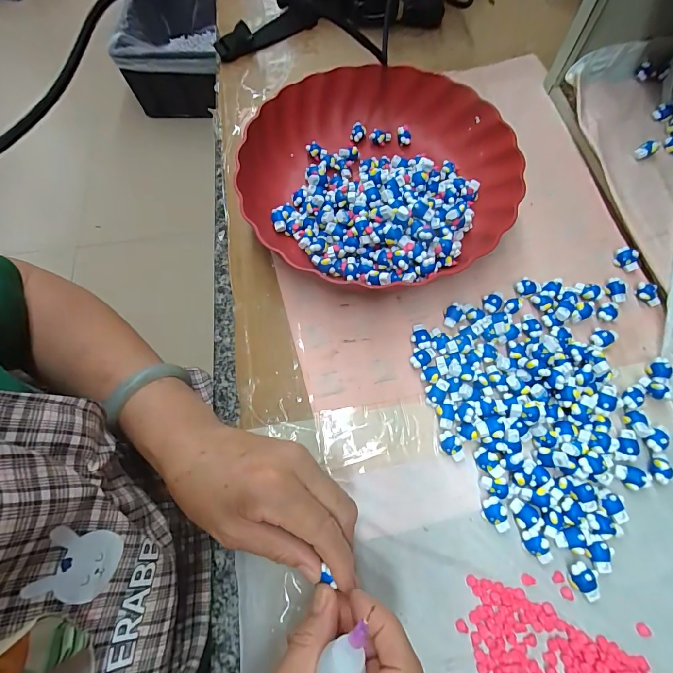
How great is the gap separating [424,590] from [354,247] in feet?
0.836

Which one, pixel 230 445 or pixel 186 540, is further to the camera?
pixel 186 540

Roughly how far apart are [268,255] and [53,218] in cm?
194.5

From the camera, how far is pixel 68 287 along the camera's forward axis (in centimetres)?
31.4

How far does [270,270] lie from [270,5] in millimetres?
385

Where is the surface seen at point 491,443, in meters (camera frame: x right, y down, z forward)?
(0.111, 0.076, 0.259)

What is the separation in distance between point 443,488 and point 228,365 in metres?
0.195

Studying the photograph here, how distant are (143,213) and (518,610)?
2.031 meters

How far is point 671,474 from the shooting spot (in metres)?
0.254

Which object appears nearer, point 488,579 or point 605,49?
point 488,579

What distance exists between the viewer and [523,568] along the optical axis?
0.241 m

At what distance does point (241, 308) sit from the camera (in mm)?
320

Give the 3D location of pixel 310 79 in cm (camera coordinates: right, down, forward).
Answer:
(-2.7, -26.2, 37.0)

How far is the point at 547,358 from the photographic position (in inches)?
10.65

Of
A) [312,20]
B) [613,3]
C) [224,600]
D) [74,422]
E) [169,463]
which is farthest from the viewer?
[312,20]

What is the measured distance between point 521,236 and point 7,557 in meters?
0.412

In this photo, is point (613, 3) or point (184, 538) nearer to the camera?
point (184, 538)

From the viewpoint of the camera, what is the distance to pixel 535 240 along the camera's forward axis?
34.1 centimetres

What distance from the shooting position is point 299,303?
0.319m

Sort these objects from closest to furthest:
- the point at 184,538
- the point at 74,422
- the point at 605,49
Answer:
the point at 74,422 < the point at 184,538 < the point at 605,49

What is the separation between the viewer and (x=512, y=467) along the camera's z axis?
25.0 centimetres

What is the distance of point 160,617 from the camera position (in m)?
0.205

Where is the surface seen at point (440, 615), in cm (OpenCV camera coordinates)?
(6.7, 17.9, 23.3)
